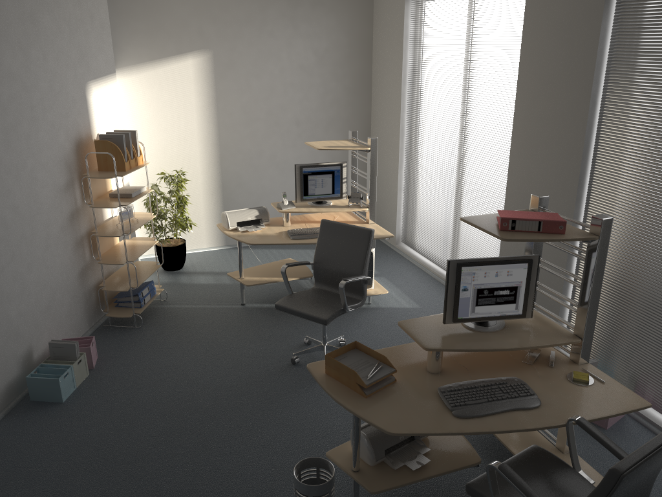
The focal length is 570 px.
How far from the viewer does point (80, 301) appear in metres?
4.89

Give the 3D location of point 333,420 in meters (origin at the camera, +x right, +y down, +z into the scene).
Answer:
(0.02, 1.16, 3.86)

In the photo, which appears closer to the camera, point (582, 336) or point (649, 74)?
point (582, 336)

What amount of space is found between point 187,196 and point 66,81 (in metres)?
2.35

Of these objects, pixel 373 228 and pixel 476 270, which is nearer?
pixel 476 270

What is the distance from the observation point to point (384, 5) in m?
6.59

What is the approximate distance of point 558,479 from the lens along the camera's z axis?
2588mm

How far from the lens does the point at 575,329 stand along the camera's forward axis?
10.3 feet

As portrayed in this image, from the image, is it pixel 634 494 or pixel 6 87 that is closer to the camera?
pixel 634 494

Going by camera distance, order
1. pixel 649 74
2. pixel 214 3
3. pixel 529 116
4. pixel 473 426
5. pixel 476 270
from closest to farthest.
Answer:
pixel 473 426, pixel 476 270, pixel 649 74, pixel 529 116, pixel 214 3

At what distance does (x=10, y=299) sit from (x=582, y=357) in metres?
3.71

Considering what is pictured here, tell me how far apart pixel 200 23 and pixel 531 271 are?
15.6ft

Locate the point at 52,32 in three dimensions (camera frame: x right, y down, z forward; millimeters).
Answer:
(-2118, -1641, 4364)

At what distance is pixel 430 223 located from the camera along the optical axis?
631 cm

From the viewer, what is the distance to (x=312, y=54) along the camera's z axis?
6.77 metres

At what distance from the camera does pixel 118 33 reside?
5984 millimetres

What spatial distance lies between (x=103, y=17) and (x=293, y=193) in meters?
2.97

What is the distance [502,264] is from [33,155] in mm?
3373

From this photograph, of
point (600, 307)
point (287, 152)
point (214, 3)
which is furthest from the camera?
point (287, 152)

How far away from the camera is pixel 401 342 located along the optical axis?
4.88 meters

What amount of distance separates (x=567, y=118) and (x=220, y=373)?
126 inches

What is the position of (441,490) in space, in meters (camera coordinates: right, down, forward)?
(0.63, 1.37, 3.26)

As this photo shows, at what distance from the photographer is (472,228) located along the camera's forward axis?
556cm
